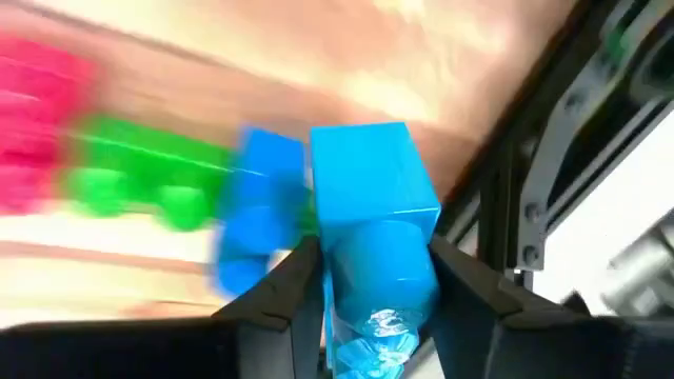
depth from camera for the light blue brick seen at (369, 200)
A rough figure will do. That's 86 millimetres.
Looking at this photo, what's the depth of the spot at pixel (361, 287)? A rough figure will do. Looks like 77 millimetres.
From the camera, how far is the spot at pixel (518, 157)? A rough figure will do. Looks like 175 millimetres.
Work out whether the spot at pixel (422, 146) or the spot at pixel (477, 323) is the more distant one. Looks like the spot at pixel (422, 146).
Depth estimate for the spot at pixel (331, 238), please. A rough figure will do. The depth is 85 millimetres.
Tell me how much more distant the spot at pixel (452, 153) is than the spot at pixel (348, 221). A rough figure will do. The spot at pixel (452, 153) sits 116 millimetres further back.
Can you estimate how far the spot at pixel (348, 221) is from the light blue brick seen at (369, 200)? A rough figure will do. About 8 millimetres.
